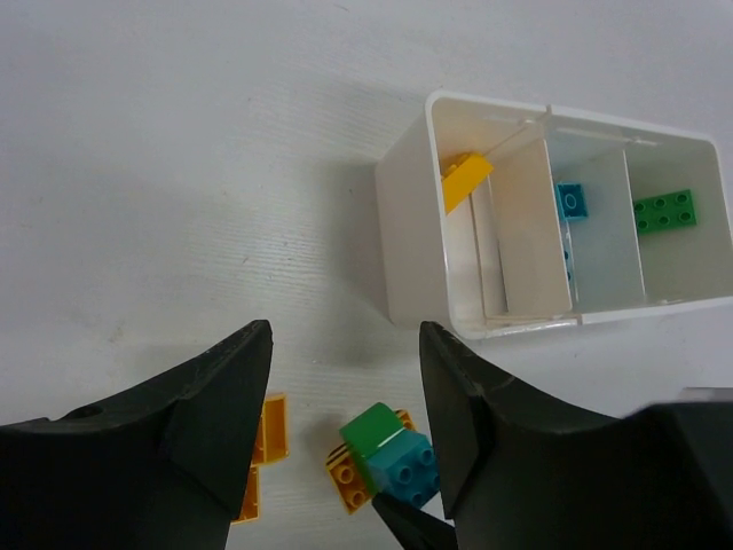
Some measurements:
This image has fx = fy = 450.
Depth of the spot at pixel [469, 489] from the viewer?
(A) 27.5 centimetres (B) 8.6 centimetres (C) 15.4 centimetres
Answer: B
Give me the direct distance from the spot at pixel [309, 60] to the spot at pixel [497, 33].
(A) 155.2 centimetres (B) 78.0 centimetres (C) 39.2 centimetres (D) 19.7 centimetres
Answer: D
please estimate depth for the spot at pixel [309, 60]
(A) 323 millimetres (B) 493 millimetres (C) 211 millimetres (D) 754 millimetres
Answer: A
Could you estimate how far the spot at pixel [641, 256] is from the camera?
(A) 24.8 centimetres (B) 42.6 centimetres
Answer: B
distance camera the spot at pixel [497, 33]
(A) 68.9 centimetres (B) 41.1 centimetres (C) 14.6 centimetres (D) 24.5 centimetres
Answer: B
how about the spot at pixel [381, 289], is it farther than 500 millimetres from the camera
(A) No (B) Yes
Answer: A
